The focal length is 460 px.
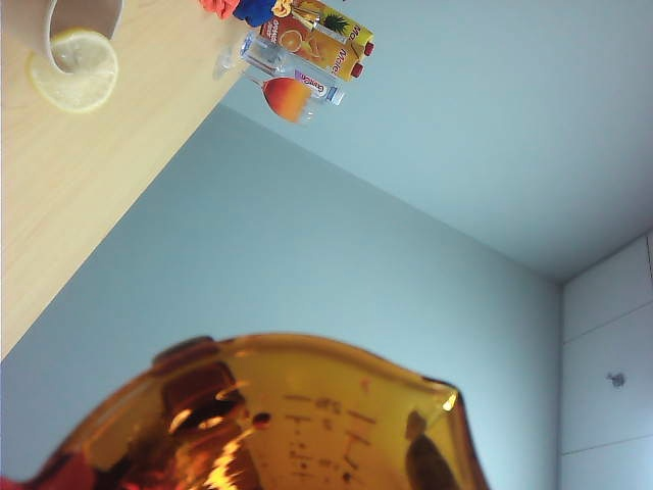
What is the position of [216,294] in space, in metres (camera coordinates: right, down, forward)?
(-0.457, 0.202, 1.835)

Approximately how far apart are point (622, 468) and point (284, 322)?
4.836 ft

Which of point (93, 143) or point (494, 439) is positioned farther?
point (494, 439)

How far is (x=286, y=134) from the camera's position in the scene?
2486mm

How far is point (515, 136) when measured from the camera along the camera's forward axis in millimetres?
2174

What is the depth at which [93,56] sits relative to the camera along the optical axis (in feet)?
1.005

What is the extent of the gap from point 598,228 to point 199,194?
6.567ft

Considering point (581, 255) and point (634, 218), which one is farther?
point (581, 255)

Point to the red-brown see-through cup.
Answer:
(307, 430)

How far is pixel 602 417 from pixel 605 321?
487 millimetres

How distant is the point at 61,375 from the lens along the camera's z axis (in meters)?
1.455

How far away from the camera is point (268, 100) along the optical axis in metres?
0.907

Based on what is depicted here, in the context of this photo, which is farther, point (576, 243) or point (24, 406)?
point (576, 243)

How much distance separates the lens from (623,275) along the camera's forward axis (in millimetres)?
2348

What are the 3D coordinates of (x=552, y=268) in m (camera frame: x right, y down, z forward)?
(1.266, 0.147, 2.681)

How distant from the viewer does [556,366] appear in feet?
7.846

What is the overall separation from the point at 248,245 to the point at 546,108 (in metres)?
1.440

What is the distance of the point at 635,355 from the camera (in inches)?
80.91
